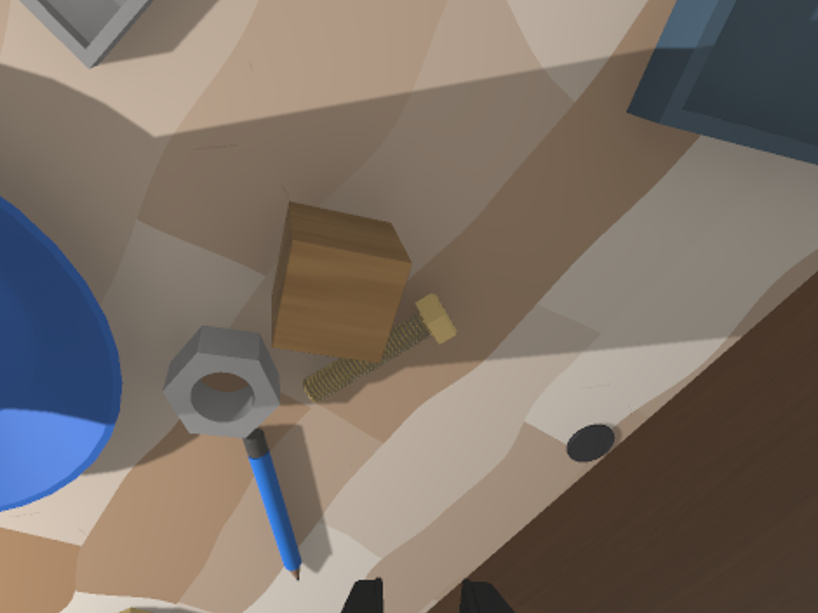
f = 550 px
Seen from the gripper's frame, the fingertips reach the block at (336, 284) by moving 1.7 cm to the left, 2.7 cm up and 10.2 cm forward.
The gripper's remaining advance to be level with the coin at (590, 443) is 18.1 cm.
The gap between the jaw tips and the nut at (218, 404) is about 15.7 cm.
